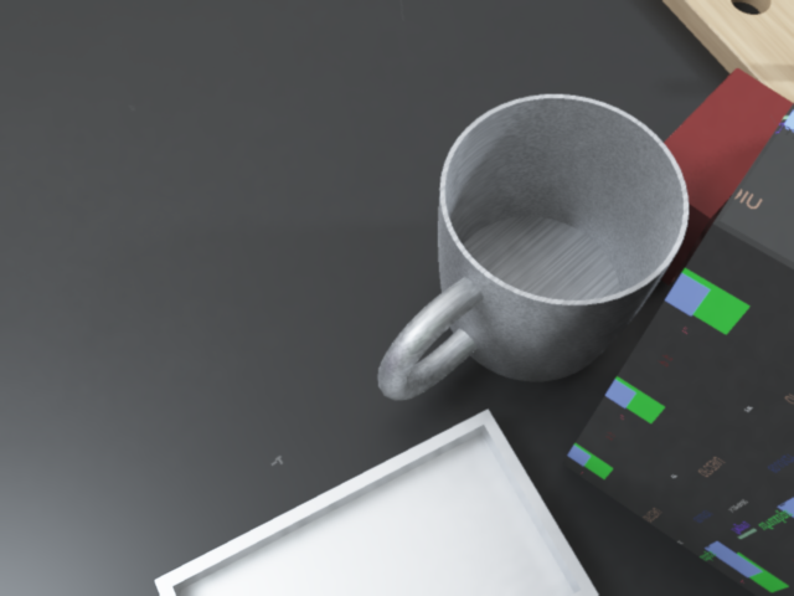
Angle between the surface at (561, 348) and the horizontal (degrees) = 87
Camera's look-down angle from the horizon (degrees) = 64
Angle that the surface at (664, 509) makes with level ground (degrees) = 90
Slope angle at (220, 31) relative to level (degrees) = 0
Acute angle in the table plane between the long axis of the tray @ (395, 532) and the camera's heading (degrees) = 63
